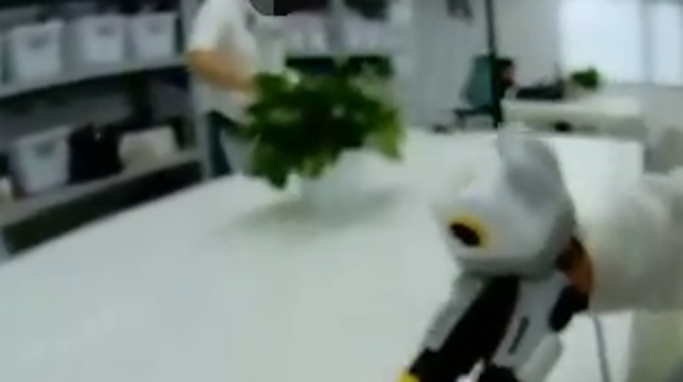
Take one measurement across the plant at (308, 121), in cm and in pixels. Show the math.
Actual span: about 28.8 cm
Endpoints: (246, 137), (389, 101)
Apparent span = sqrt((389 - 246)^2 + (137 - 101)^2) = 147 px
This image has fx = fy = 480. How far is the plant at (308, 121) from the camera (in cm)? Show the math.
Distance from the camera = focal length * actual span / apparent span = 480 * 28.8 / 147 = 94.0 cm
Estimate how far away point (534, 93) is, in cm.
356.3
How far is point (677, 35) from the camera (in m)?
3.76
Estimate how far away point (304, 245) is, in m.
0.83
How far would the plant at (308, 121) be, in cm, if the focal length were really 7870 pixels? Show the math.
Distance from the camera = focal length * actual span / apparent span = 7870 * 28.8 / 147 = 1541.9 cm
